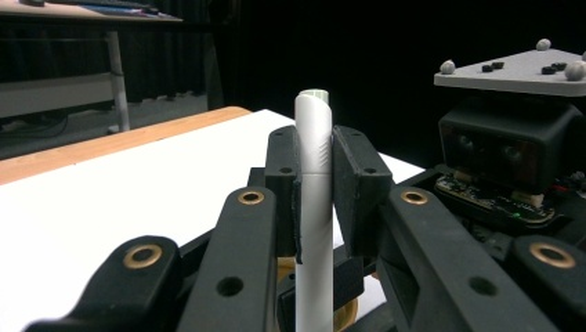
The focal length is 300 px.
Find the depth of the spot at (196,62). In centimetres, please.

Approximately 257.3 centimetres.

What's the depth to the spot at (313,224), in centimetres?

Approximately 9.4 centimetres.

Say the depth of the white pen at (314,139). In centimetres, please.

Approximately 9.5 centimetres.

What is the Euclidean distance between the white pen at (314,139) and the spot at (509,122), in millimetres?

Approximately 93 millimetres.

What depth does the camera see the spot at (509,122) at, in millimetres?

Approximately 128 millimetres.

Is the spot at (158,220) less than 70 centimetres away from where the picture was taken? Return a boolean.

True

